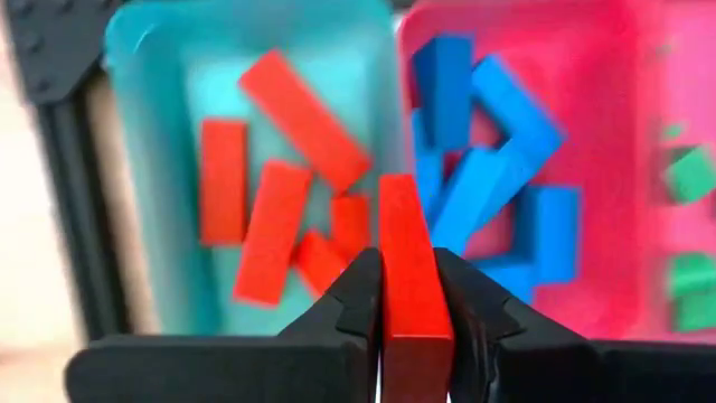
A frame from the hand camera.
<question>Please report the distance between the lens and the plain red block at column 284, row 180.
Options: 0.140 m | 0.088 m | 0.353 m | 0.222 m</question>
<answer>0.222 m</answer>
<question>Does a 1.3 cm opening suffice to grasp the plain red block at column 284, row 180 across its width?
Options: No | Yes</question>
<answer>No</answer>
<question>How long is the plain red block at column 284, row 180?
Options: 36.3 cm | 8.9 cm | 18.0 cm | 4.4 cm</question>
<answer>8.9 cm</answer>
